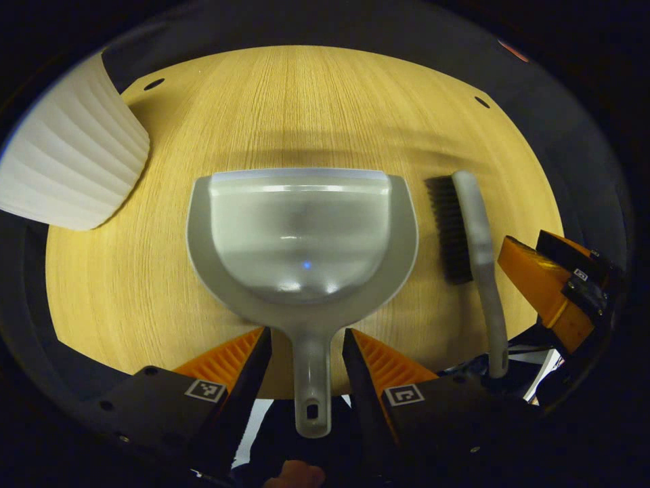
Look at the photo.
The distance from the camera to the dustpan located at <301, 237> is 152 millimetres.
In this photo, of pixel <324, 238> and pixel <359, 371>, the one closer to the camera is pixel <359, 371>.
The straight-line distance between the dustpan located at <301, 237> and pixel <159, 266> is 121 millimetres.
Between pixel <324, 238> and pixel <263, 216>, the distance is 48 millimetres.
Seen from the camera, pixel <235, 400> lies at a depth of 58 millimetres.
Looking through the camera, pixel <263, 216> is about 149 millimetres away.
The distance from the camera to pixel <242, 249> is 145 millimetres.
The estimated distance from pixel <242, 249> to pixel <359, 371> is 117 millimetres.
